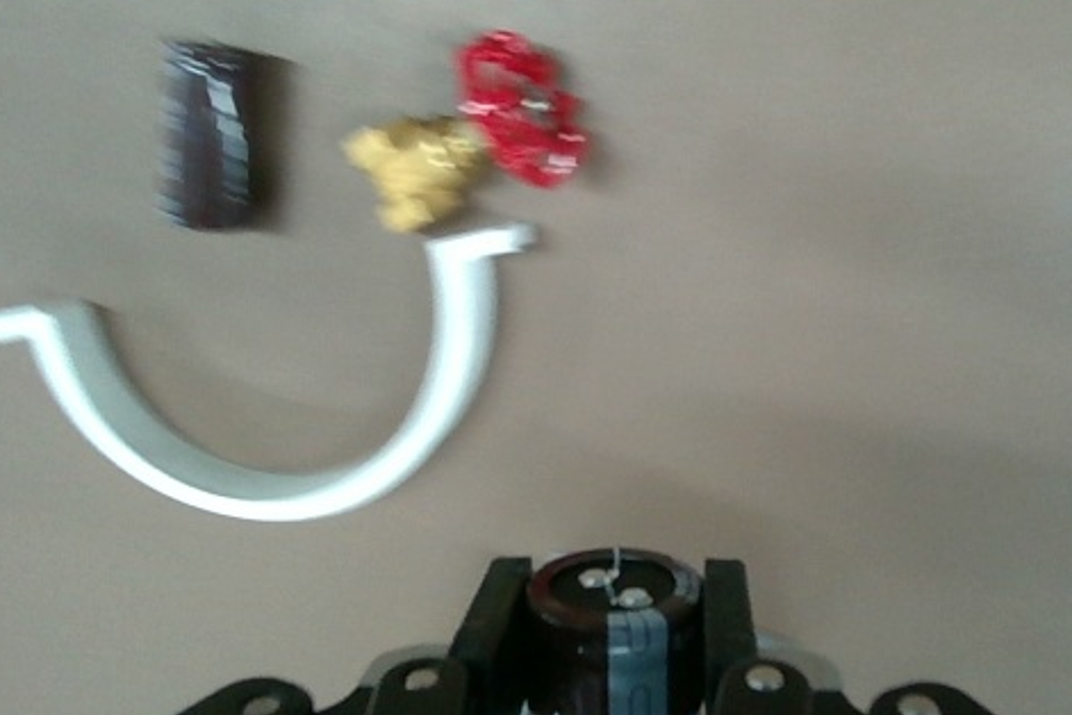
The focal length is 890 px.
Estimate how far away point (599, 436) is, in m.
0.327
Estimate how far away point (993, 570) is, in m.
0.326
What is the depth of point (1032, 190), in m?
0.294
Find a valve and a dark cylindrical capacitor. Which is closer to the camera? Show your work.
Valve: at (540, 146), depth ≈ 26.6 cm
Dark cylindrical capacitor: at (617, 659), depth ≈ 13.0 cm
Compare the depths: 13.0 < 26.6
Closer: dark cylindrical capacitor
